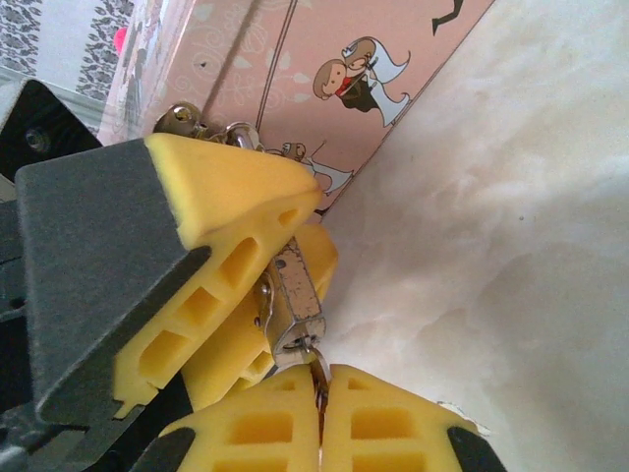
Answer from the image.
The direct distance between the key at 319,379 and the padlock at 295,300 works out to 19mm.
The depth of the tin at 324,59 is 122mm.
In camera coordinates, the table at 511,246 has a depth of 106mm.
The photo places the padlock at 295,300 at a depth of 91mm.
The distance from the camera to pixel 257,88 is 121mm.
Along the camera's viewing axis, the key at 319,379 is 82mm out.
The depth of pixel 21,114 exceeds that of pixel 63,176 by 41mm.
